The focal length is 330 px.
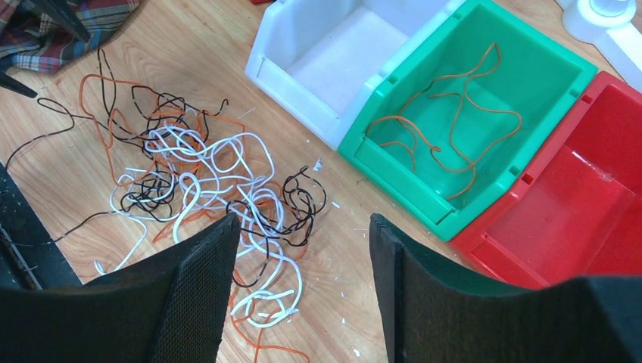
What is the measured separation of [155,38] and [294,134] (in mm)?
201

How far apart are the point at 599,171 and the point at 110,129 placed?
0.484 meters

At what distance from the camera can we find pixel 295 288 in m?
0.279

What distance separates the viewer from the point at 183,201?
0.995 ft

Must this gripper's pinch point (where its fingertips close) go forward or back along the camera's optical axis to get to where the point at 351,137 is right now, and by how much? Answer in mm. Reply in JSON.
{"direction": "forward", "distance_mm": 127}

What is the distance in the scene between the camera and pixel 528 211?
299mm

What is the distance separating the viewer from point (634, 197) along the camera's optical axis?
11.86 inches

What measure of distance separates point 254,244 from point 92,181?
0.173 metres

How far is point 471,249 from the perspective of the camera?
0.252 m

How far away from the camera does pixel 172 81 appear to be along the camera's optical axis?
0.348 m

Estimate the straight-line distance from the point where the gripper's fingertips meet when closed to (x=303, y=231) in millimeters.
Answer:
149

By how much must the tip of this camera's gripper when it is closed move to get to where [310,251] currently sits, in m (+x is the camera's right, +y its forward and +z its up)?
(-0.001, 0.141, -0.044)

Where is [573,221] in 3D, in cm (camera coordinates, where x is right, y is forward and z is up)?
(23.6, 29.7, -3.8)

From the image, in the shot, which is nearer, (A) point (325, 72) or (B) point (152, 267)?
(B) point (152, 267)

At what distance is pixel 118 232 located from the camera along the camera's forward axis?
0.296m

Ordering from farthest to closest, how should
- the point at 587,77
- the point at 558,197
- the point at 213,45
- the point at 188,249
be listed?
the point at 213,45, the point at 558,197, the point at 587,77, the point at 188,249

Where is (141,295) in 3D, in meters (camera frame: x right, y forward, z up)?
(-0.036, 0.066, -0.024)

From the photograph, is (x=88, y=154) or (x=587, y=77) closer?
(x=587, y=77)

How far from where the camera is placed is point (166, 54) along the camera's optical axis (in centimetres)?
35.9

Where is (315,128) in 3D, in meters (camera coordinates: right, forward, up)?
(-0.002, 0.294, 0.046)

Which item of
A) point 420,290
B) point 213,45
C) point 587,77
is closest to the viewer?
point 420,290

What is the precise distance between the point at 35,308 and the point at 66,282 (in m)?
0.328

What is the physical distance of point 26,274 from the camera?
297 millimetres

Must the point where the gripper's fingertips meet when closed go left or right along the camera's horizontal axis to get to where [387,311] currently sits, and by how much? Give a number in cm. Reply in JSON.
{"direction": "right", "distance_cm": 3.0}

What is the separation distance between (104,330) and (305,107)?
25.6 centimetres

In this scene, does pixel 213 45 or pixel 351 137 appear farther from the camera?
pixel 213 45

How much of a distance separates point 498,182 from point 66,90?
425mm
